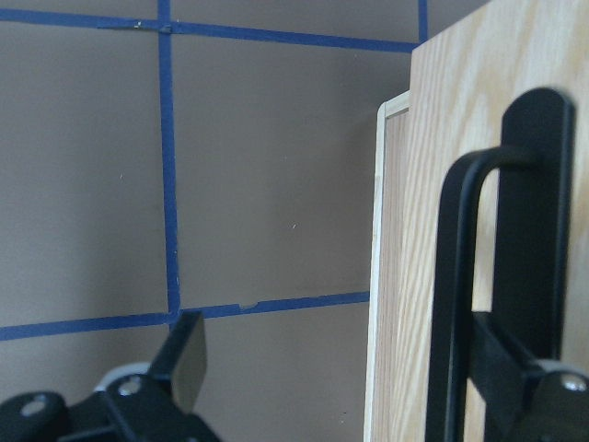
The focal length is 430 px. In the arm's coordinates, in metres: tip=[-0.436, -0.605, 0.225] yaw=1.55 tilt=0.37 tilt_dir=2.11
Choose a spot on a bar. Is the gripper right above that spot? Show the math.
Bar: at (451, 323)
Going straight down, the gripper lands at: (242, 262)
Error right in the picture ≈ 0.028 m
Error up in the picture ≈ 0.005 m, after correcting for the viewing angle (in raw pixels, the point is below the landing spot)
Picture right, in the arm's axes = (cos(yaw), sin(yaw)) = (cos(1.55), sin(1.55)) = (0.021, 1.000)
Picture up, in the arm's axes = (-sin(yaw), cos(yaw)) = (-1.000, 0.021)
Move = error right × picture right + error up × picture up = 0.028 × (0.021, 1.000) + 0.005 × (-1.000, 0.021) = (-0.004, 0.028) m
Target = tip + move = (-0.436, -0.605) + (-0.004, 0.028) = (-0.440, -0.577) m
Length of the move = √((-0.004)² + 0.028²) = 0.028 m
Lined up (within 0.02 m)? 0.028 ≥ 0.02, so no
